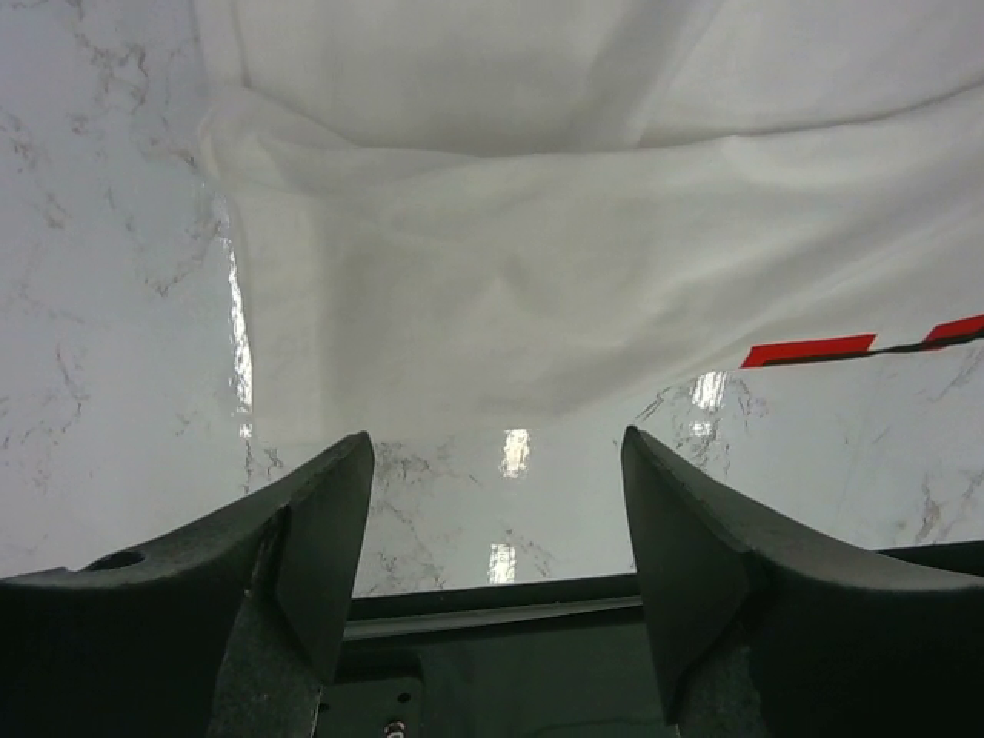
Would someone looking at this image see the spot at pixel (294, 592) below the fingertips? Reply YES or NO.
YES
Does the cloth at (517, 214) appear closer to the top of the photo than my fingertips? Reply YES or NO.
YES
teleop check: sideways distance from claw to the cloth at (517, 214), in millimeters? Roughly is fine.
9 right
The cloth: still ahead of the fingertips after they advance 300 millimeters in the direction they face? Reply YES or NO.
NO
